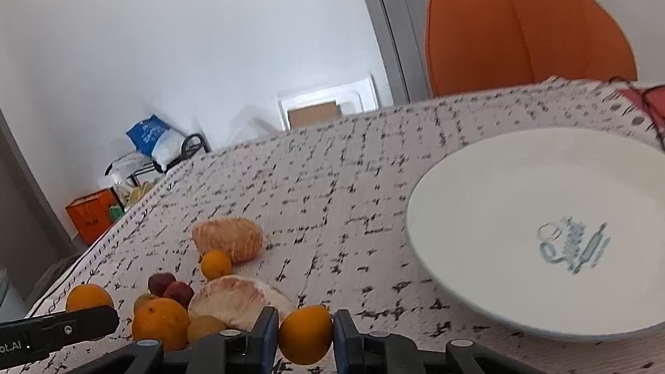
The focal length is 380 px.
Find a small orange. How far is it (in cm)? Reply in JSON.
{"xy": [304, 336], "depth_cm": 12.2}
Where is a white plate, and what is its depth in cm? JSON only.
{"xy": [563, 232], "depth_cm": 20.7}
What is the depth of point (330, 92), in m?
1.696
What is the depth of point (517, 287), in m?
0.189
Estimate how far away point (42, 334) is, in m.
0.148
